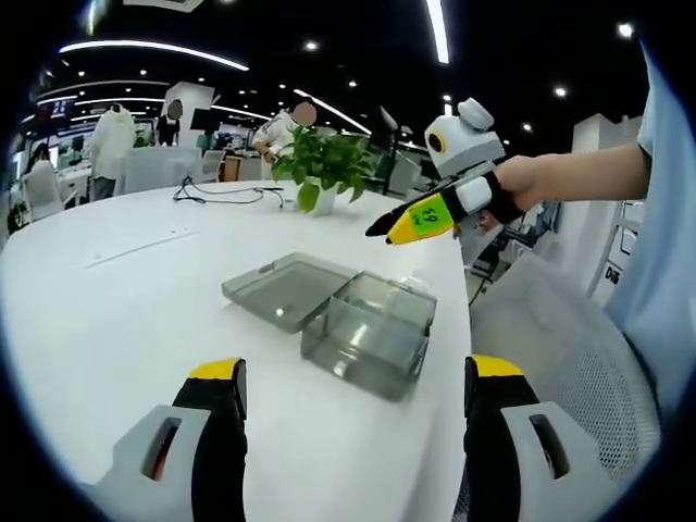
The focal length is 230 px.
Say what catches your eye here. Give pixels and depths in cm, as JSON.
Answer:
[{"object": "box", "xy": [370, 333], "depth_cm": 27.6}]

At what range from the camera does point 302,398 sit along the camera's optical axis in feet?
0.57

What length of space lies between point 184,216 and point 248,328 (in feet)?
1.50

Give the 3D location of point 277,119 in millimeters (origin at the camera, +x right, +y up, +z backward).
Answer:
(-541, 1007, -1360)

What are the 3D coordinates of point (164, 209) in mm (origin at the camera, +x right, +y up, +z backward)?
(-562, 150, -501)

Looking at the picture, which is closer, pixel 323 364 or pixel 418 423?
pixel 418 423

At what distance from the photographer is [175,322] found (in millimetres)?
197

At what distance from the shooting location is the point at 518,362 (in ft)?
0.76

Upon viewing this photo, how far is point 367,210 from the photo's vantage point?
107.7 centimetres

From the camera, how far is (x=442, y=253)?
2.306 feet

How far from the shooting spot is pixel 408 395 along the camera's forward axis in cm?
19.9

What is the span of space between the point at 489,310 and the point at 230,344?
40.1 cm

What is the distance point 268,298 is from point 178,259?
212 millimetres

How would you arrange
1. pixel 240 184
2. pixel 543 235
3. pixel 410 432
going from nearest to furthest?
pixel 410 432 < pixel 240 184 < pixel 543 235

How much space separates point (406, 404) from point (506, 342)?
0.20m

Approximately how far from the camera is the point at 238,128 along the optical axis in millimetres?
4322

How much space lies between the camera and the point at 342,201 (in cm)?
113.0

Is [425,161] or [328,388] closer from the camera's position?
[328,388]
